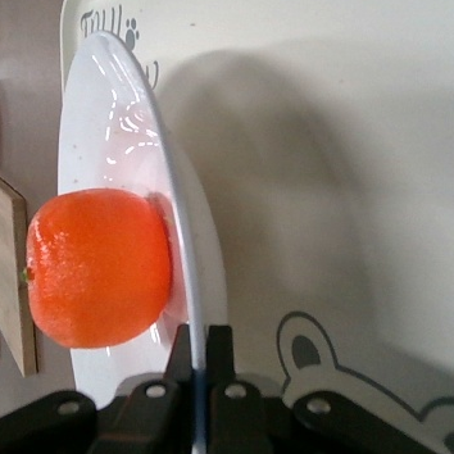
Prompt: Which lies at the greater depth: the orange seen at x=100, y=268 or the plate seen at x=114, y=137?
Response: The plate

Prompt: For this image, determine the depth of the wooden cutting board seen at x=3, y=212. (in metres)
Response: 0.632 m

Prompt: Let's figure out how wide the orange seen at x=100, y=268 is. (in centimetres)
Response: 5.7 cm

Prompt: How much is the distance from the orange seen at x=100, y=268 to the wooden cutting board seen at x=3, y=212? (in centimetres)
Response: 50.7 cm

